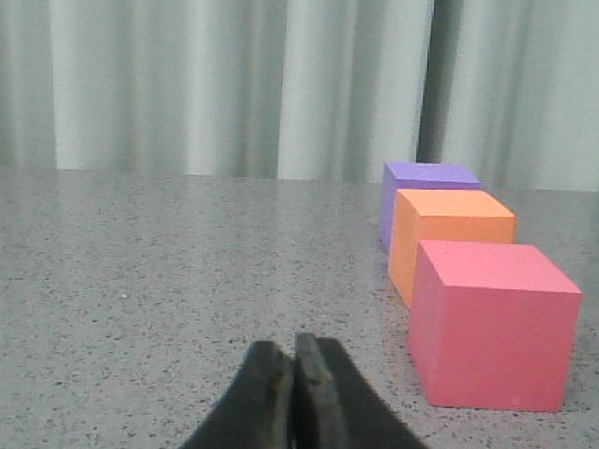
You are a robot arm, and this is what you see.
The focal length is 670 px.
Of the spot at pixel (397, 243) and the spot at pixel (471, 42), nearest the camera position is the spot at pixel (397, 243).
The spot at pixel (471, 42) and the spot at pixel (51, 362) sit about 53cm from each other.
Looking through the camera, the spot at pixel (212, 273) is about 44cm away.
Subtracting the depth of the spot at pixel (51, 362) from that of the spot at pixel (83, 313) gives 5cm.
